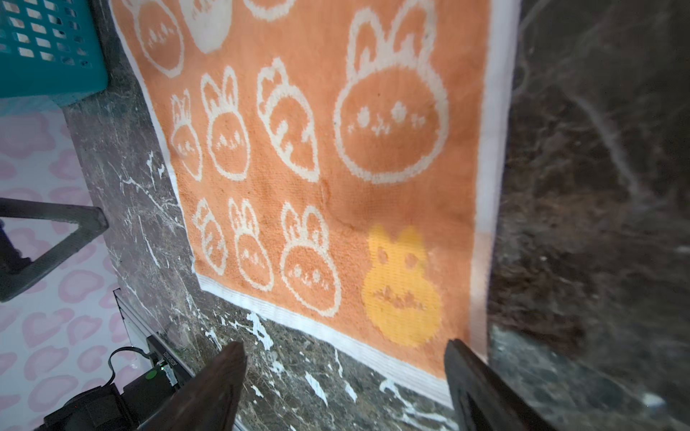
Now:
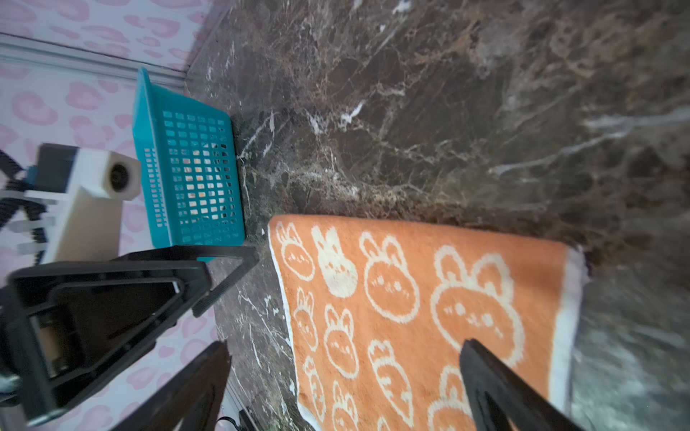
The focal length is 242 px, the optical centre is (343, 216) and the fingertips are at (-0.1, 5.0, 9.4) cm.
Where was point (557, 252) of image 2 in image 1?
out of view
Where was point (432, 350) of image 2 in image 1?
[333, 11]
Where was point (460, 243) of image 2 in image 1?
out of view
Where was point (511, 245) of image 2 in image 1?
out of view
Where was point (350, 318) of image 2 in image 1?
[233, 77]
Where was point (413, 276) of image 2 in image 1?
out of view
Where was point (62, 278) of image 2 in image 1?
out of view
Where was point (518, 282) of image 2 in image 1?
out of view
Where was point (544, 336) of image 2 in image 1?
out of view
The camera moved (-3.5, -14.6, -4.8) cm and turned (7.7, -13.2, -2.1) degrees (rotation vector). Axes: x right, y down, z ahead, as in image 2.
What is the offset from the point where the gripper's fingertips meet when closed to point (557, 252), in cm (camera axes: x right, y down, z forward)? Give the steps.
In image 1: out of view, so can't triangulate
Depth ≈ 10.5 cm
Right of the camera = (x - centre x) × depth / focal length = (557 - 343) × 10.5 / 242 = 9.3 cm
Down from the camera = (y - centre y) × depth / focal length = (252 - 216) × 10.5 / 242 = 1.6 cm
Offset = (right, down, depth) - fingertips = (9.3, 1.6, 10.5) - (-0.1, 5.0, 9.4) = (9.4, -3.4, 1.1) cm
Would the fingertips close on that exact spot? no
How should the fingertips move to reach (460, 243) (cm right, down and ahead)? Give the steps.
In image 1: out of view, so can't triangulate
Depth ≈ 13.3 cm
Right of the camera = (x - centre x) × depth / focal length = (460 - 343) × 13.3 / 242 = 6.4 cm
Down from the camera = (y - centre y) × depth / focal length = (243 - 216) × 13.3 / 242 = 1.5 cm
Offset = (right, down, depth) - fingertips = (6.4, 1.5, 13.3) - (-0.1, 5.0, 9.4) = (6.5, -3.5, 3.9) cm
Would the fingertips close on that exact spot? no
